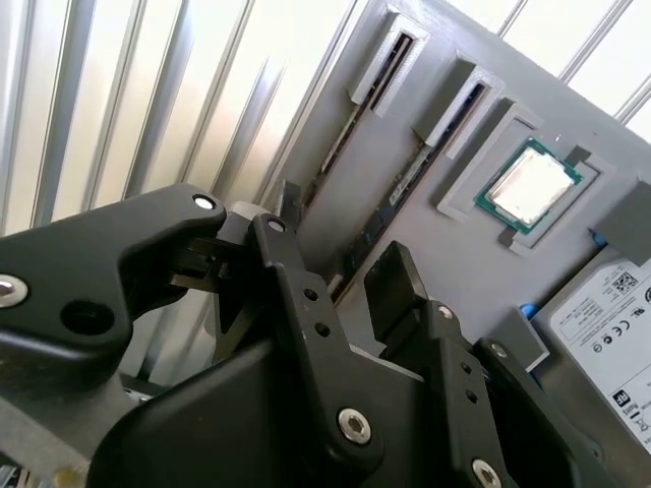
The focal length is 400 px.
**Question:** What's the depth of the spot at pixel 53,55 in this frame? Reply in plain English.
**Answer:** That's 17.3 cm.

**Question:** how far away is the spot at pixel 600,282 from the camera in this shot
Reply in plain English.
**Answer:** That's 20.7 cm.

**Question:** From the spot at pixel 600,282, how far is the spot at pixel 393,124? Reply in plain English.
**Answer:** About 13.6 cm, straight-line.

**Question:** Where along the depth axis is the spot at pixel 116,188, counting from the camera? Reply in plain English.
**Answer:** 20.4 cm or so.

**Question:** Would you say the spot at pixel 564,106 sits under 44 cm away from the camera? Yes or no?
**Answer:** Yes.

